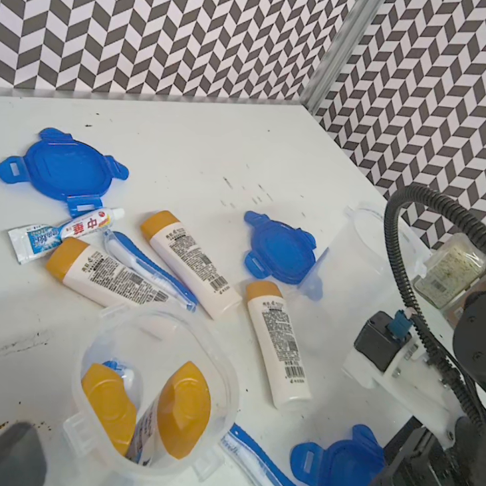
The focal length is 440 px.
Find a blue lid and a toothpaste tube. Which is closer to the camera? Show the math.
Blue lid: at (64, 167), depth ≈ 46.2 cm
Toothpaste tube: at (34, 240), depth ≈ 38.9 cm
Comparison: 38.9 < 46.2
Closer: toothpaste tube
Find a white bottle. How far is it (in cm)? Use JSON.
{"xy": [273, 328], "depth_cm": 42.9}
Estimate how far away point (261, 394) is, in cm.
40.2
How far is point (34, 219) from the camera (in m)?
0.42
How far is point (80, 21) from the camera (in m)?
0.54
